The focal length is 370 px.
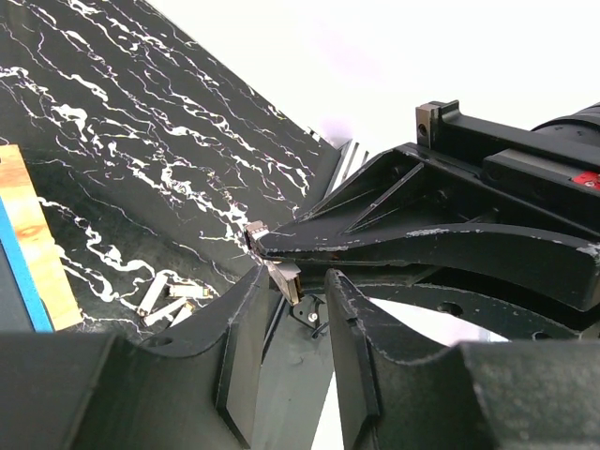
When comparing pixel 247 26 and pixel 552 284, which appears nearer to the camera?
pixel 552 284

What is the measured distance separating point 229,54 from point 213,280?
0.424 m

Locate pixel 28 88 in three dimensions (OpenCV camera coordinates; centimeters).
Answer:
(-35.0, -17.9, 46.4)

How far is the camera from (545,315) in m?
0.120

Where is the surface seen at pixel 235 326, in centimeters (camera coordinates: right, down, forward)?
(-1.7, 2.6, 9.7)

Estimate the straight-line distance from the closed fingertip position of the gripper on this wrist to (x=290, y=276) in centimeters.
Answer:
0.3

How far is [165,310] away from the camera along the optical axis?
1.506ft

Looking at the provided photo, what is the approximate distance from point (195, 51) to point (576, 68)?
0.608 meters

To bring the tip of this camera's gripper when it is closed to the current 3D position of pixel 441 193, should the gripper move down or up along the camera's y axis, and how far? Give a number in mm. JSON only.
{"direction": "up", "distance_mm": 34}

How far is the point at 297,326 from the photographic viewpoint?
563 millimetres

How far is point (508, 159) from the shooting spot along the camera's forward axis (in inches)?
4.93

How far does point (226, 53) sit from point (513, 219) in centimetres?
66.5

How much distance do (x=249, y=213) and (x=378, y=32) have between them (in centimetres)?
36.2

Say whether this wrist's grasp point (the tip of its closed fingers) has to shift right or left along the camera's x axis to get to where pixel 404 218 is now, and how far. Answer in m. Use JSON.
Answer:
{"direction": "right", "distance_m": 0.045}

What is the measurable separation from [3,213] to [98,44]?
0.515 meters

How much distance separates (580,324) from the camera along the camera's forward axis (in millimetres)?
116

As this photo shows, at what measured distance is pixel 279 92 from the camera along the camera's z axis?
712mm

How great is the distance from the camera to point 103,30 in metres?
0.547

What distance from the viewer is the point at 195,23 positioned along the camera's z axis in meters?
0.649

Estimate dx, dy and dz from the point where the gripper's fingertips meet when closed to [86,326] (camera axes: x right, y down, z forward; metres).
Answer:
(-0.244, 0.093, 0.265)

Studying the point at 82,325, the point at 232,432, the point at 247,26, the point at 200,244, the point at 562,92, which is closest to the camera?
the point at 232,432

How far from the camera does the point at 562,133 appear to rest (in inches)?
5.55

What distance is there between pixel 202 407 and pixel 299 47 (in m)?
0.687

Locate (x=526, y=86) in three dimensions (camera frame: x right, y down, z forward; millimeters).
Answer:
(365, -230, 587)

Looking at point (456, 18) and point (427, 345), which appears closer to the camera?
point (427, 345)

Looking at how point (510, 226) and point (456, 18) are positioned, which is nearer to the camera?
point (510, 226)

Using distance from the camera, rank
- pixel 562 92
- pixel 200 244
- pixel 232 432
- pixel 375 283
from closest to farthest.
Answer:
pixel 232 432, pixel 375 283, pixel 200 244, pixel 562 92
